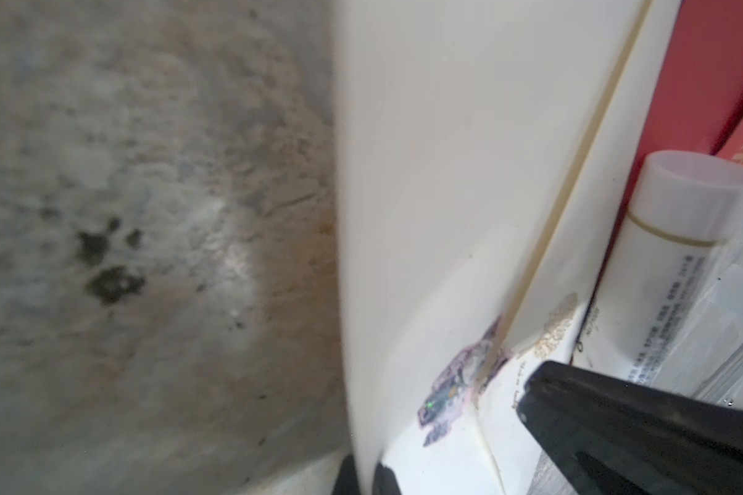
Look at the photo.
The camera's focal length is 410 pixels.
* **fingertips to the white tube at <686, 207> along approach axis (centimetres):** 3.8
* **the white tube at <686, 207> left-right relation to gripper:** right
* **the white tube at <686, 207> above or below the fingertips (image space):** above
